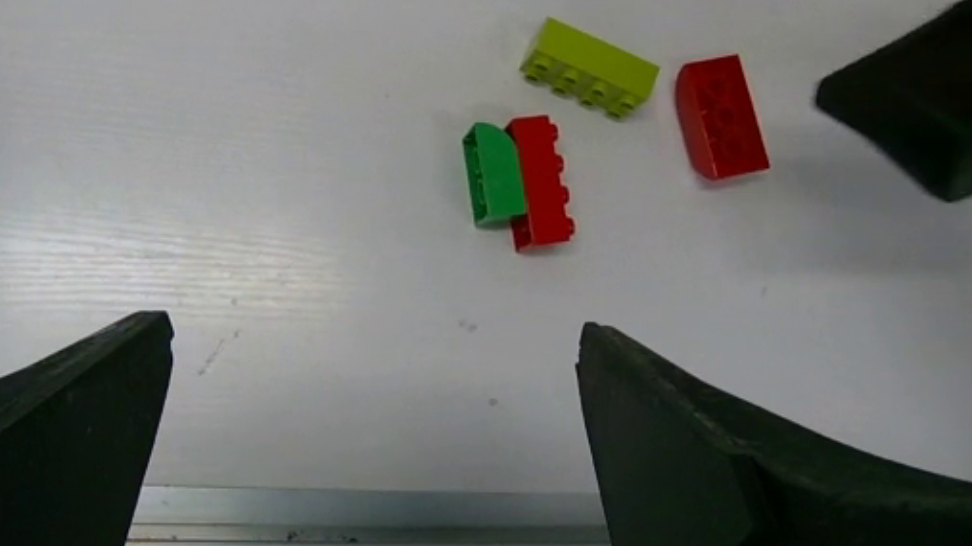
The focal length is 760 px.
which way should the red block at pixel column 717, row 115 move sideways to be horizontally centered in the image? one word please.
left
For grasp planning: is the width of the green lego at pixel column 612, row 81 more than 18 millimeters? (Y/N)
Y
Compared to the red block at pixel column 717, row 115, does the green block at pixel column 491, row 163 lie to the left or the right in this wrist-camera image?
left
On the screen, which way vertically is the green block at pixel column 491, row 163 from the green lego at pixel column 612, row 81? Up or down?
down
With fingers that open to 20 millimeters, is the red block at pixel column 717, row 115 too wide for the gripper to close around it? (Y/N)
Y
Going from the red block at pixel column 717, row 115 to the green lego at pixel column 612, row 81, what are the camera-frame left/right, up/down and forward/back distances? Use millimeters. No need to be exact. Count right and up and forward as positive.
[-60, +14, -17]
